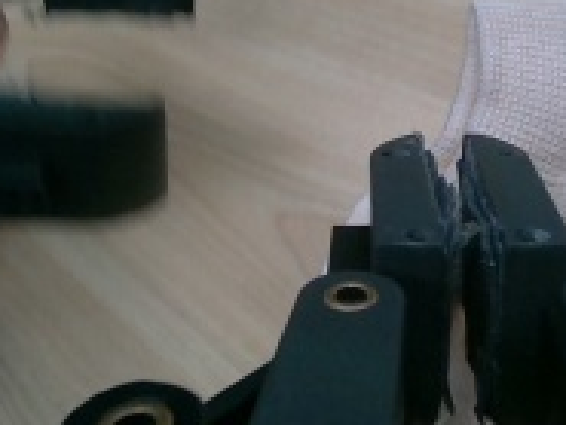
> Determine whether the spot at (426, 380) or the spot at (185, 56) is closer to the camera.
The spot at (426, 380).
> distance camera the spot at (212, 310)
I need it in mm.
181 millimetres.
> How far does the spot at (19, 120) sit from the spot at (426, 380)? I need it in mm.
75 millimetres.
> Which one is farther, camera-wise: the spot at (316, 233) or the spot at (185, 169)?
The spot at (185, 169).
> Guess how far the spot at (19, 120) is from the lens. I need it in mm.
111 millimetres.
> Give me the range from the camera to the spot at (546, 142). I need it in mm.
95 millimetres.
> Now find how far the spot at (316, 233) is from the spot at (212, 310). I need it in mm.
33 millimetres.
